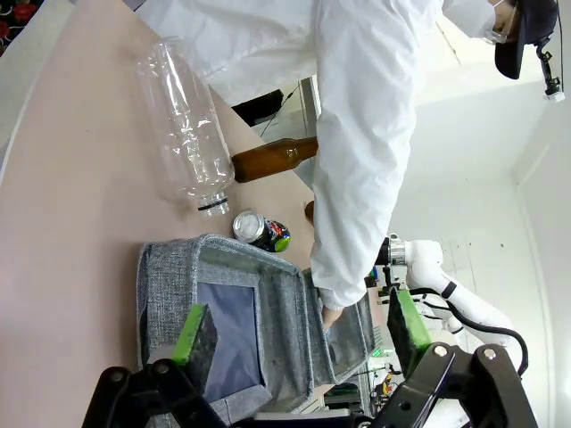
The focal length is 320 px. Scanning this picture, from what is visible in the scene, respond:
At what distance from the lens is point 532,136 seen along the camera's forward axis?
89.92 inches

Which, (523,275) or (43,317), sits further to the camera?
(523,275)

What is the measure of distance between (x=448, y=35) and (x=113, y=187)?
241.2cm

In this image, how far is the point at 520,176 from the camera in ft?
9.361

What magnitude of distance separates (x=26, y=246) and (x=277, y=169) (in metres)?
0.406

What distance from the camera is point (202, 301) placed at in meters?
0.388

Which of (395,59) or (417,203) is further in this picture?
(417,203)

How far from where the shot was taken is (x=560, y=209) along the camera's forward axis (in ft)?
7.272

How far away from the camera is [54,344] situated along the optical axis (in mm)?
200

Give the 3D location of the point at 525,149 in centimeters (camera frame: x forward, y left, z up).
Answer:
(251.8, -236.6, 68.4)

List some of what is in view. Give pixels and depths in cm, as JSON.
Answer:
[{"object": "black printed can", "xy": [262, 232], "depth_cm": 49.6}]

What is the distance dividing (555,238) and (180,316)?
11.793 ft

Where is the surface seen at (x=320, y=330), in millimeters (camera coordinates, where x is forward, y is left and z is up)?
(522, -59, -188)

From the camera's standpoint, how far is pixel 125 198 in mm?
317

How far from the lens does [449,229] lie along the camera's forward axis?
3.445m

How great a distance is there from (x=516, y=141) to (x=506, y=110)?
588 mm

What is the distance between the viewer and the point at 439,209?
3517 millimetres
